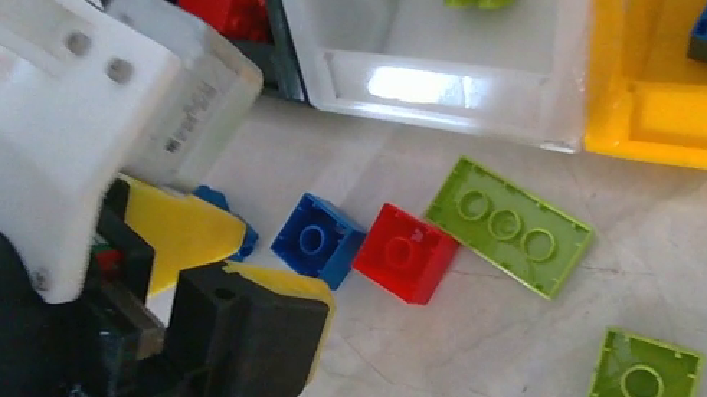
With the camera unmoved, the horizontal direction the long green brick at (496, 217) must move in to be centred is left.
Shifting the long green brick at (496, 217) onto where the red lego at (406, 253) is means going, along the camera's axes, 0.04m to the left, 0.01m down and 0.00m forward.
